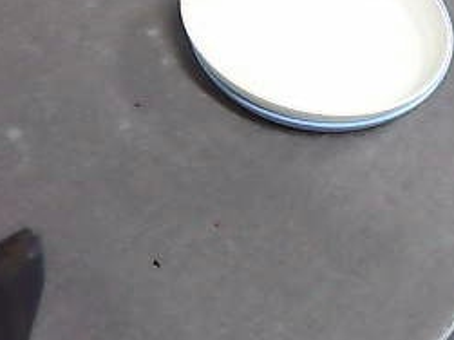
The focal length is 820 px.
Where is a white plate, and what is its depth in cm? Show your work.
Location: (319, 24)
Edges: (185, 25), (451, 25)
Size in the image = 451 - 185 = 266 px
Actual size ~ 20.0 cm
Distance = focal length * actual size / size in the image = 820 * 20.0 / 266 = 61.7 cm
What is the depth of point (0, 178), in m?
0.517
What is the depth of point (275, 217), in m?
0.525
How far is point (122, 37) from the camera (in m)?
0.609
